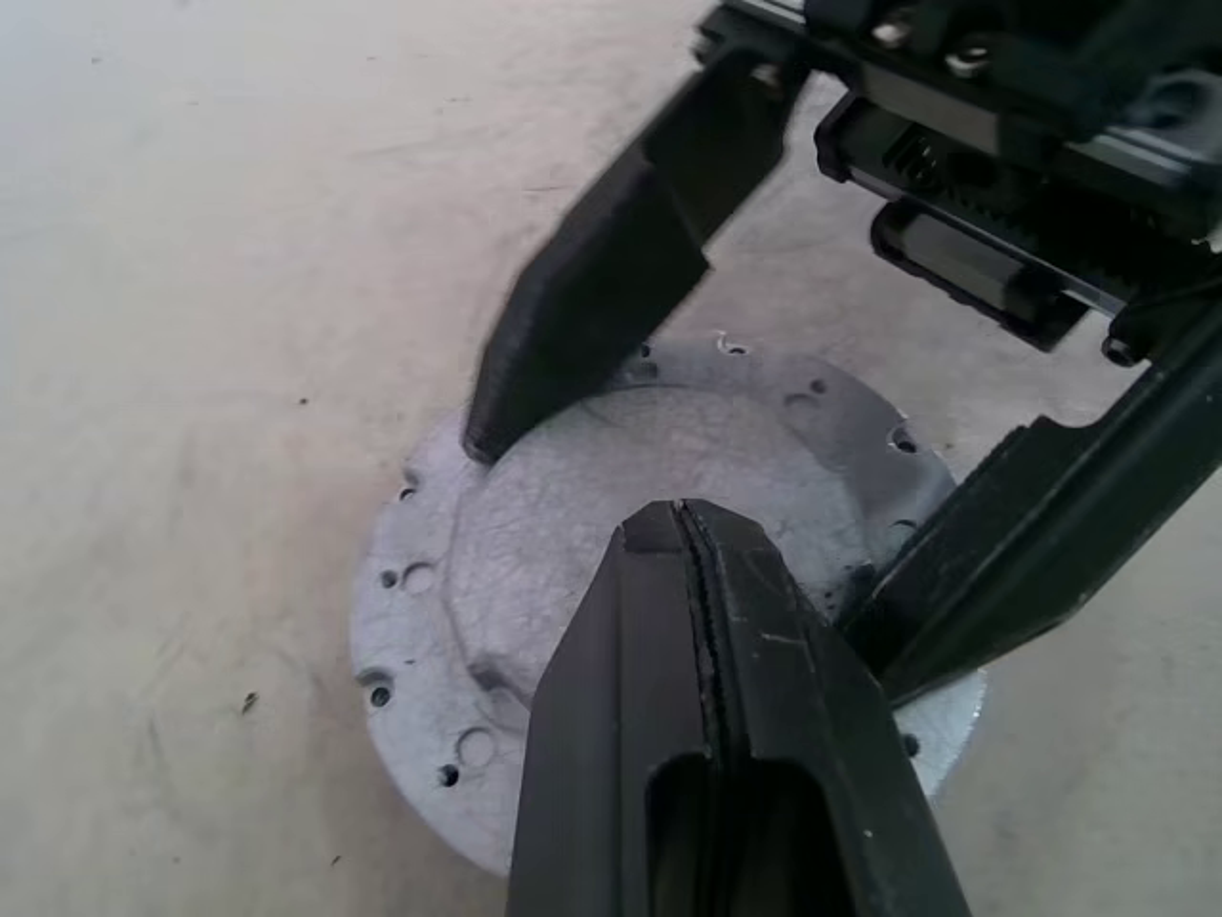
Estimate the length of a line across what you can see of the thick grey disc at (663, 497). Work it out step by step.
Real size ≈ 9.8 cm
Endpoints: (371, 728), (830, 366)
Size in pixels = √((830 − 371)² + (728 − 366)²) = 585 px
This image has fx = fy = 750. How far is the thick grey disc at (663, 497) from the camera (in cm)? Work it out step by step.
Depth = focal length × real size / size in pixels = 750 × 9.8 / 585 = 12.6 cm
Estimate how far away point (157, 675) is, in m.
0.152
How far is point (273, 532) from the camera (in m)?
0.167
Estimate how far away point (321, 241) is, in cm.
22.2
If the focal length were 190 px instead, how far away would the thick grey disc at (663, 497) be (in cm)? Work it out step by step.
Depth = focal length × real size / size in pixels = 190 × 9.8 / 585 = 3.2 cm
